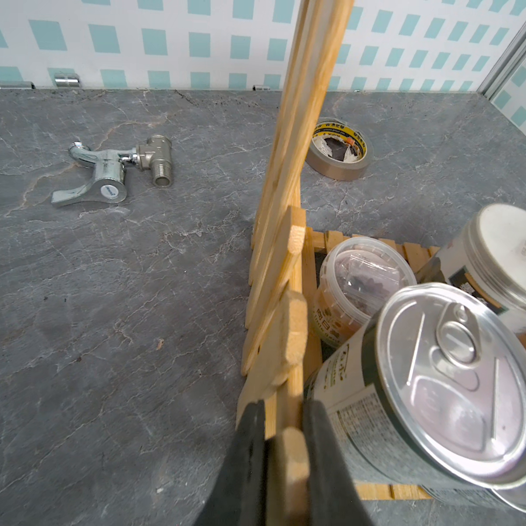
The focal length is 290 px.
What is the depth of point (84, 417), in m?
0.200
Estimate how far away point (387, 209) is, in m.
0.382
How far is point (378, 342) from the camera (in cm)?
11.5
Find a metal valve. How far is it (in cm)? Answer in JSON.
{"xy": [149, 156], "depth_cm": 30.9}
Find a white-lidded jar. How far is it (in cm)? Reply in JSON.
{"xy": [508, 260], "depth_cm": 19.0}
